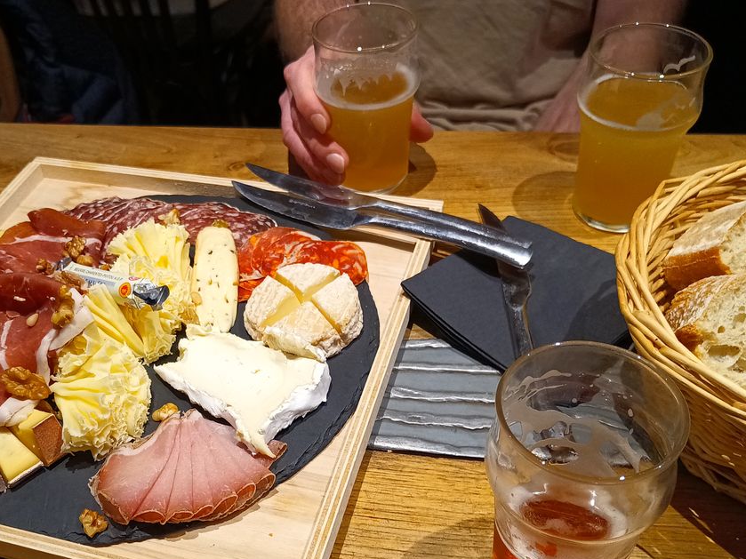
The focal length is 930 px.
1. From where this photo was taken, how far away is the charcuterie platter?
(A) 31.2 inches (B) 50.6 inches (C) 19.2 inches (D) 11.9 inches
C
2. Depth check: which is nearer the camera, the beer glass near (578,472) or the cheese knife near (396,223)?
(A) the beer glass (B) the cheese knife
A
